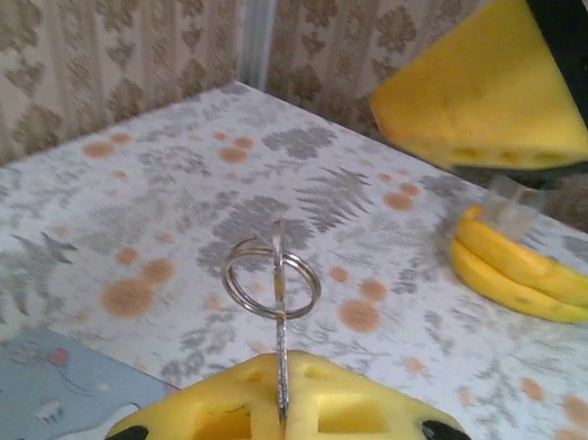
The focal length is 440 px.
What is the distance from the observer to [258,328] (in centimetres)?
40.0

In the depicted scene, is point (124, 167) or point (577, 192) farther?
point (577, 192)

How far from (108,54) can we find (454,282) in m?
0.539

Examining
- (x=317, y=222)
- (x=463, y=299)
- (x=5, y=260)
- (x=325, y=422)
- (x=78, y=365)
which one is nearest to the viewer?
(x=325, y=422)

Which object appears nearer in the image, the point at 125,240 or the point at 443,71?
the point at 443,71

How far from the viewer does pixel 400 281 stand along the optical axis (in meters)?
0.478

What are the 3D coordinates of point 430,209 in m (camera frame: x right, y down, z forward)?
(0.182, -0.014, 0.596)

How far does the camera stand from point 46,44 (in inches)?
20.30

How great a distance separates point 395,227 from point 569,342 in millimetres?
215

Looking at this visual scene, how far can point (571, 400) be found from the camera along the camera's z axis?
1.300 feet

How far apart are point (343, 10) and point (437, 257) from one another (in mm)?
446

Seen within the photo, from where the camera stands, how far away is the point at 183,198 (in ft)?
1.735

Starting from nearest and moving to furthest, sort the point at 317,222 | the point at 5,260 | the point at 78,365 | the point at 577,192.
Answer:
1. the point at 78,365
2. the point at 5,260
3. the point at 317,222
4. the point at 577,192

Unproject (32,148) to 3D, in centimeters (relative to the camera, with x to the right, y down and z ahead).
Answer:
(-34.6, -9.4, 55.9)

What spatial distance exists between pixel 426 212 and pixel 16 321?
1.573 feet

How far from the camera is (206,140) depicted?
64.3cm

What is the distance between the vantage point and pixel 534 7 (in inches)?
5.16

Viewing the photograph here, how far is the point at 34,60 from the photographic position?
0.511 m

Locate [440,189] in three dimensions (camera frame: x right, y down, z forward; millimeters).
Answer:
(210, -45, 639)

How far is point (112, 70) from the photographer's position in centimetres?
61.2

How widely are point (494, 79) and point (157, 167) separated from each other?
0.505 meters

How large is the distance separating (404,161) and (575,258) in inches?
10.37

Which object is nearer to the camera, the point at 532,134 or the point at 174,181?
the point at 532,134
